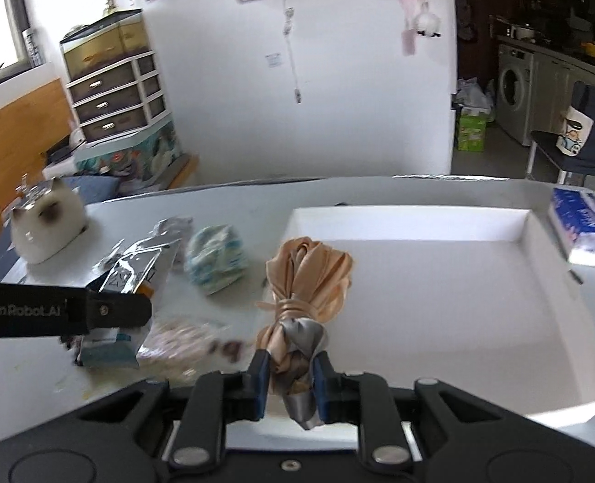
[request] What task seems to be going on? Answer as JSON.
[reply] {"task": "moving a knotted satin cloth item with the gripper, perhaps into the white tray"}
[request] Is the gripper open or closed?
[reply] Closed on a satin item
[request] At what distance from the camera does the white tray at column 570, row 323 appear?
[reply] 26.5 centimetres.
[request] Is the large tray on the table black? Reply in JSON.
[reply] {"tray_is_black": false, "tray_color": "white"}
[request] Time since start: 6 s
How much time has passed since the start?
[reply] 6 seconds have passed since the start.
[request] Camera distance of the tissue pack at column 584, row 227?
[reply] 32.9 centimetres.
